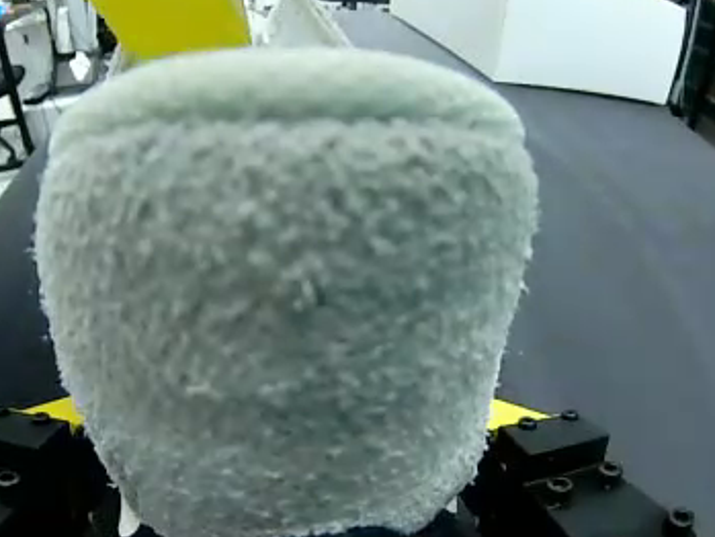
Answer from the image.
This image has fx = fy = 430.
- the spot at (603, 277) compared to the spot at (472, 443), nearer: spot at (472, 443)
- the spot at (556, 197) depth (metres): 0.239
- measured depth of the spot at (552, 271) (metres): 0.190
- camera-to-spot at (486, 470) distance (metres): 0.084
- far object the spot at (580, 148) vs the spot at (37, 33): spot at (37, 33)
